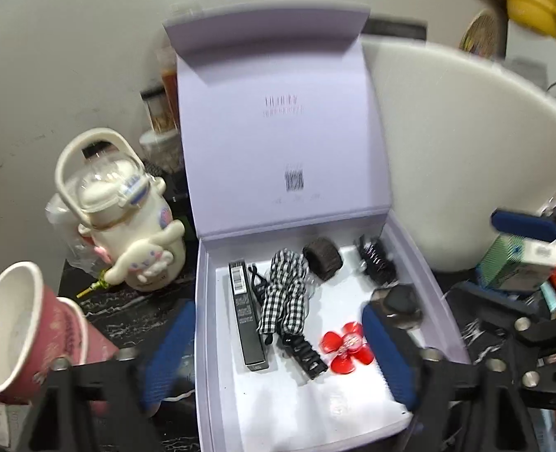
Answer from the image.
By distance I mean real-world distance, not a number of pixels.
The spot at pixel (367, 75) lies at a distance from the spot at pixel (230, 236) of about 0.250 m.
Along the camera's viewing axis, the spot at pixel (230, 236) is 0.268 m out.
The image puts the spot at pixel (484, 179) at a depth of 0.190 m.
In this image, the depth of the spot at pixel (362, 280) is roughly 0.276 m.
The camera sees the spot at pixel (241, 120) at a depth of 0.250 m.
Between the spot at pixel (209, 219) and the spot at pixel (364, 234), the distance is 0.183 m.
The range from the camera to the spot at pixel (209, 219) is 0.263 m.
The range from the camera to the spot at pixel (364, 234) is 0.299 m.
